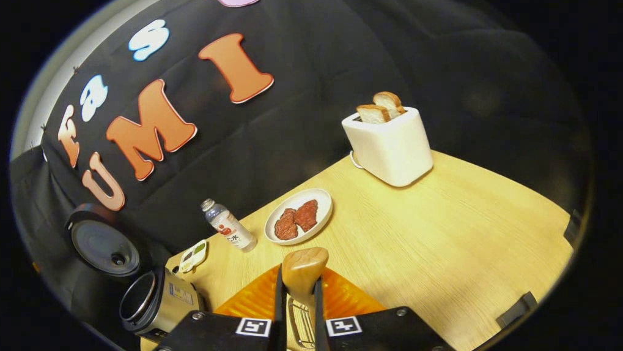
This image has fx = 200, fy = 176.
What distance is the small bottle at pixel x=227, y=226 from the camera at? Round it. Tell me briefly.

43cm.

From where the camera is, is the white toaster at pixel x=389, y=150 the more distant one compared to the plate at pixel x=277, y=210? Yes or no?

no

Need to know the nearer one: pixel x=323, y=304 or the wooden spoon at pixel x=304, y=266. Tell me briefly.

Should be pixel x=323, y=304.

